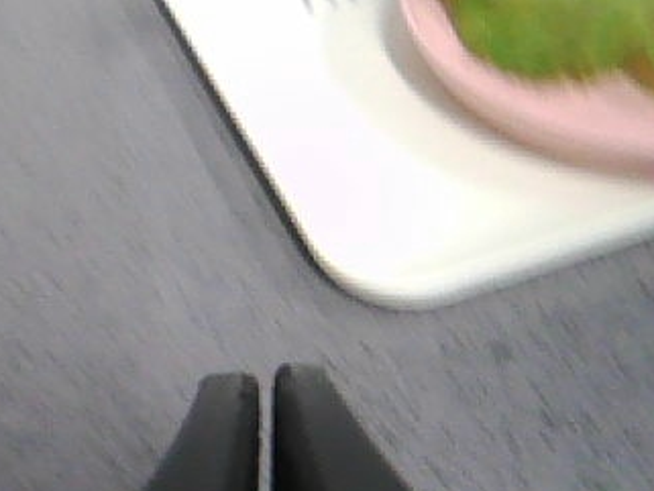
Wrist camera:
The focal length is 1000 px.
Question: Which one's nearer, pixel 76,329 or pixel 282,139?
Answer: pixel 76,329

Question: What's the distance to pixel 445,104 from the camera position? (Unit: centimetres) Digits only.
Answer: 40.9

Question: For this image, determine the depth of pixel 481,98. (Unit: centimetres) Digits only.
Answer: 39.3

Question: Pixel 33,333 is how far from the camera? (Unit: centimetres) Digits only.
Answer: 33.1

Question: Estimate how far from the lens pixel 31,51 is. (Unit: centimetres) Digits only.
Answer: 44.0

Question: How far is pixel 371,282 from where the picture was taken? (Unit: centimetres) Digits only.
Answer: 33.7

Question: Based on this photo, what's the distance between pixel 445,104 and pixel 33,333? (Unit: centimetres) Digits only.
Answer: 18.5

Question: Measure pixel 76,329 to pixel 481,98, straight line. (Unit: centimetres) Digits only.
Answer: 17.7

